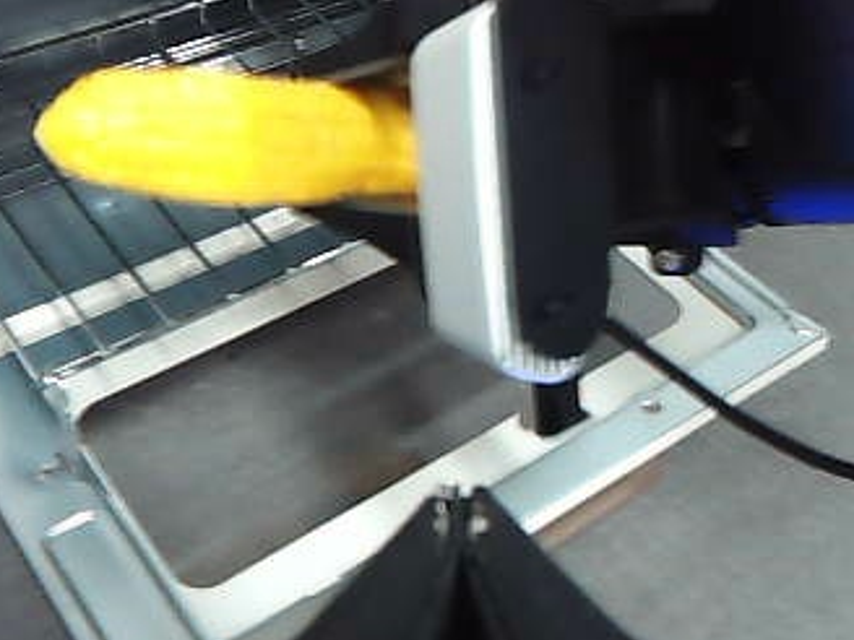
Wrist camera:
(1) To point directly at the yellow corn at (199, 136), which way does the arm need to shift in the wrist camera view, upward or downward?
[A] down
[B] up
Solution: B
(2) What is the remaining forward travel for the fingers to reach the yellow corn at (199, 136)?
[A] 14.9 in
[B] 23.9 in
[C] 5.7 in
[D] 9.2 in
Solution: C
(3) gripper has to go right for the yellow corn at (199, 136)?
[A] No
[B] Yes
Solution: A
